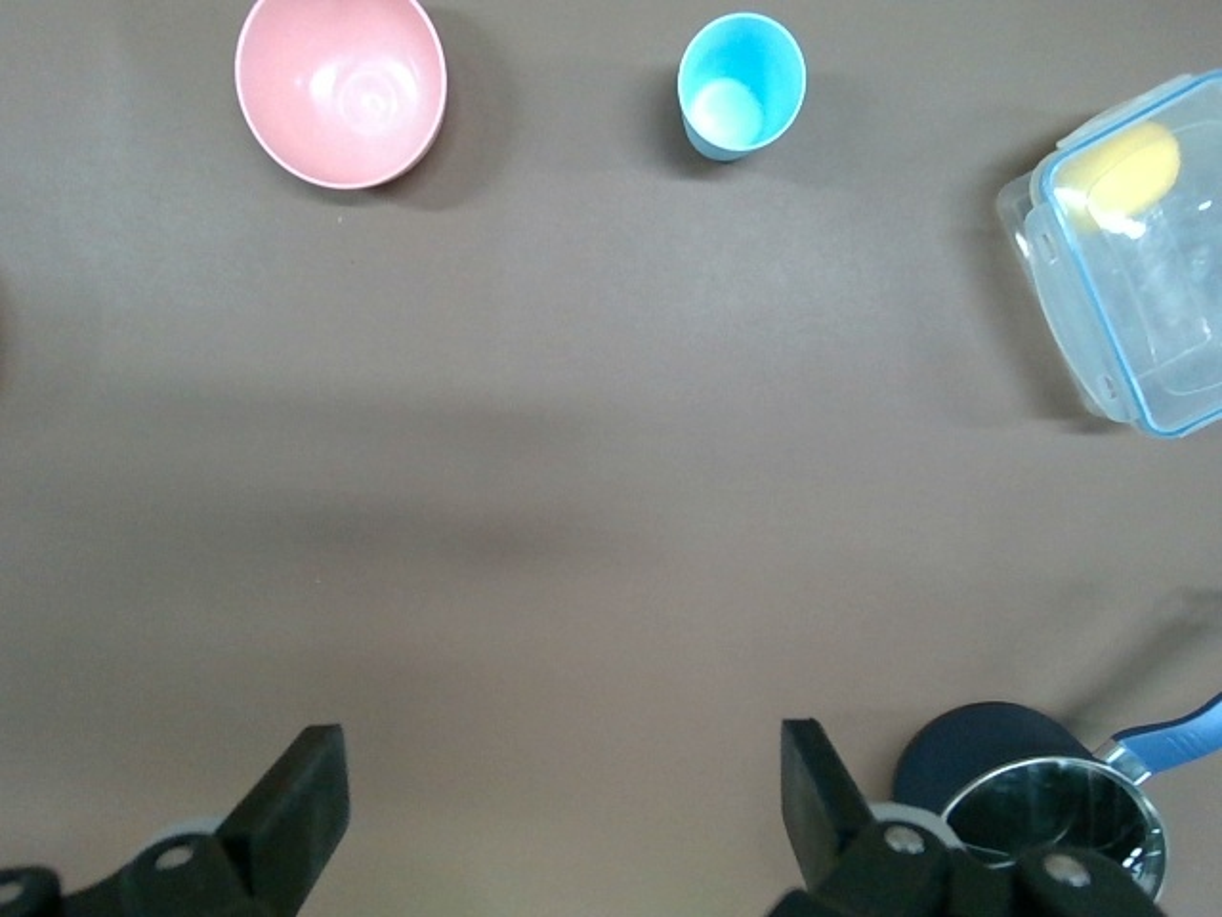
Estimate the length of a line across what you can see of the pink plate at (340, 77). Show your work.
Real size ≈ 13.4 cm
Opposite edges: (237, 94), (445, 94)
Size in pixels = 445 − 237 = 208 px
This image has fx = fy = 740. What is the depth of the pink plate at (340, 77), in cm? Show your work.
Distance = focal length × real size ÷ size in pixels = 740 × 13.4 ÷ 208 = 47.7 cm
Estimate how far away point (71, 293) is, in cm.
54.7
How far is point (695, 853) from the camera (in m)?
0.62
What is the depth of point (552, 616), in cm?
58.4
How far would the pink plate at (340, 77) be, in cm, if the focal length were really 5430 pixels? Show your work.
Distance = focal length × real size ÷ size in pixels = 5430 × 13.4 ÷ 208 = 349.8 cm
